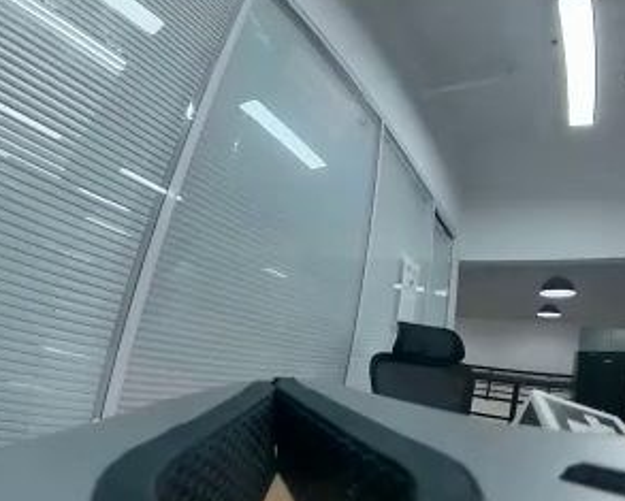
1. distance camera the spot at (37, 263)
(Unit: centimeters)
Around 52.1 centimeters
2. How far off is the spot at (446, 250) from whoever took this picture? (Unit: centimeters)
Around 310.6 centimeters
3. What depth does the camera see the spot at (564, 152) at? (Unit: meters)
Around 3.026 meters
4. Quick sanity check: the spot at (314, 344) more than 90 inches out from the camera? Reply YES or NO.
NO
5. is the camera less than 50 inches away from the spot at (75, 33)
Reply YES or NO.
YES
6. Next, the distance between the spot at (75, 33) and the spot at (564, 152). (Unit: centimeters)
Around 418.4 centimeters
